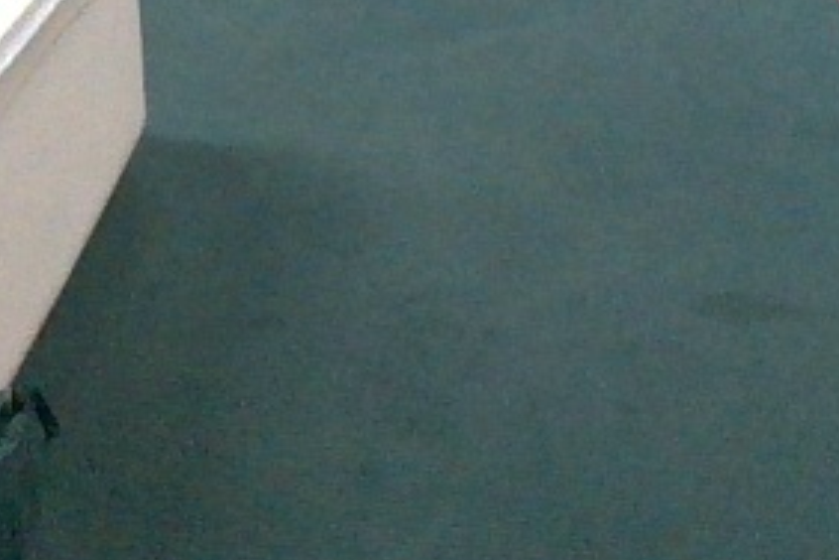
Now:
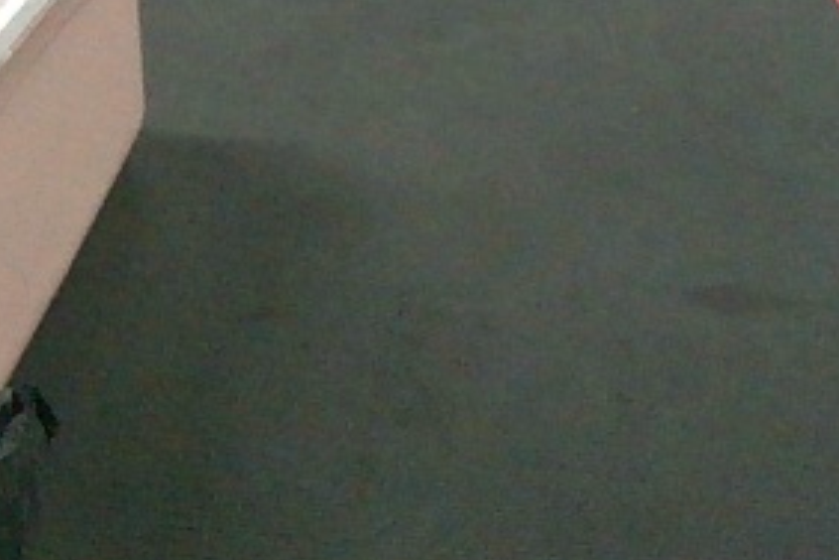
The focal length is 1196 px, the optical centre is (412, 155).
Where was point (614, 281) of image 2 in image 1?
[619, 288]
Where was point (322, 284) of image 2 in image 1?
[325, 290]
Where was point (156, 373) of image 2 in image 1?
[157, 381]
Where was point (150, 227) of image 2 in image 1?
[151, 233]
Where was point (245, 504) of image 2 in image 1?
[247, 515]
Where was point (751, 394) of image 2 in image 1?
[757, 403]
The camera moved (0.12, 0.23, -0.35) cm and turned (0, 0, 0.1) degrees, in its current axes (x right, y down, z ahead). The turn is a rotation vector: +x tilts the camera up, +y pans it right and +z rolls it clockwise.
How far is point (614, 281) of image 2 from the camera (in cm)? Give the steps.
Same point in image 1: (619, 288)
Lens distortion: small
With the camera's turn undone = (619, 288) rotated by (0, 0, -0.1) degrees = (619, 288)
Parallax in y = 288 - 281 = 7 px, too small to triangulate
Depth ≈ 47.1 cm
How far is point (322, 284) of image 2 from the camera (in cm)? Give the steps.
Same point in image 1: (325, 290)
Lens distortion: small
With the camera's turn undone = (325, 290) rotated by (0, 0, -0.1) degrees = (325, 290)
Parallax in y = 290 - 284 = 6 px, too small to triangulate
Depth ≈ 46.8 cm
